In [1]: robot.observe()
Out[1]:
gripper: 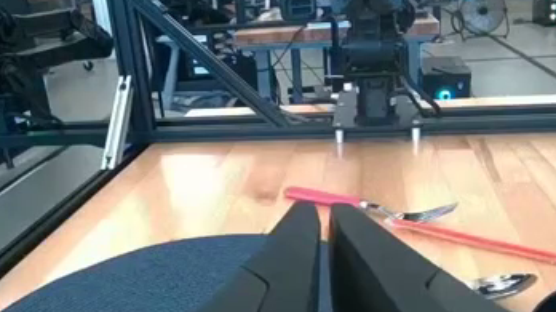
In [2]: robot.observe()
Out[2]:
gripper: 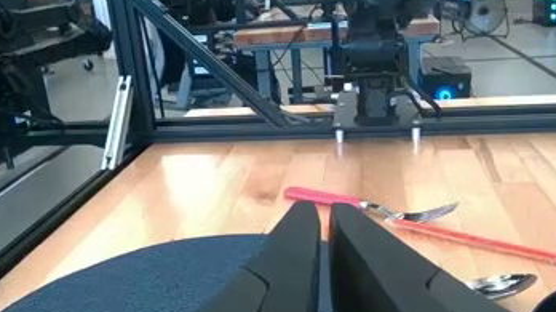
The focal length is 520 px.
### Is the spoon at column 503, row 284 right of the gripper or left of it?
Should be right.

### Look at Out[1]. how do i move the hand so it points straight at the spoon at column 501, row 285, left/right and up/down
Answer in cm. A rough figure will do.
Jog 18 cm to the right and 20 cm down.

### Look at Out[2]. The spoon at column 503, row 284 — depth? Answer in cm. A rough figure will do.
Looks like 43 cm.

